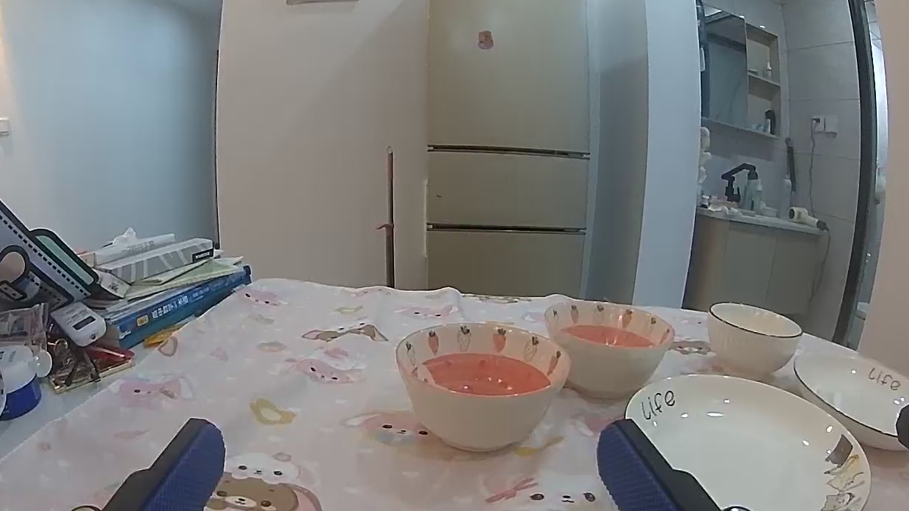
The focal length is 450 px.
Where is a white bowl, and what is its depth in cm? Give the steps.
Location: (475, 420)
Opposite edges: (406, 387), (561, 387)
Size in pixels = 561 - 406 = 155 px
Real size ≈ 9.7 cm
Distance from the camera = focal length · real size / size in pixels = 450 · 9.7 / 155 = 28.2 cm
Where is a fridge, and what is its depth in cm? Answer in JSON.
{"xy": [508, 6], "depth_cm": 118.7}
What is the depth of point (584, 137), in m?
1.300
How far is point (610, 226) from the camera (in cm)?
172.0
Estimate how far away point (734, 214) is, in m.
1.389
